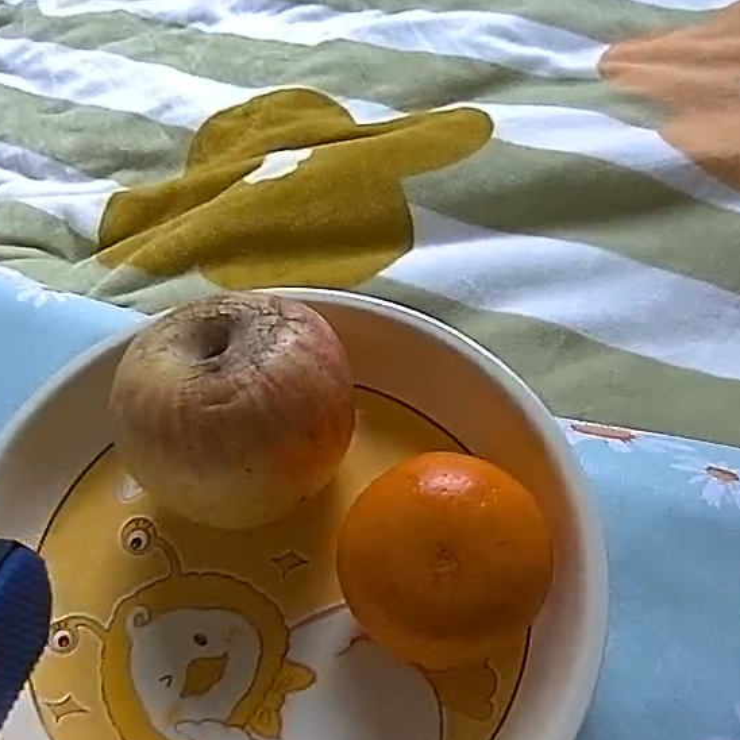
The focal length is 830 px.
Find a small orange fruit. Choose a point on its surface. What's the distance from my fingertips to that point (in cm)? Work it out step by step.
Where the fingertips would meet: at (403, 545), depth ≈ 12.9 cm
Small orange fruit: at (442, 554), depth ≈ 20.0 cm
Forward = object depth − fingertip depth = 20.0 − 12.9 = 7.1 cm
Right of the fingertips ≈ 1.0 cm
Down from the fingertips ≈ 2.3 cm
Straight-line distance = √(forward² + right² + down²) = √(7.1² + 1.0² + 2.3²) = 7.5 cm
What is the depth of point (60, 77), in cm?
76.0
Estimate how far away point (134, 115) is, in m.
0.70
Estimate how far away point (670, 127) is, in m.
0.60
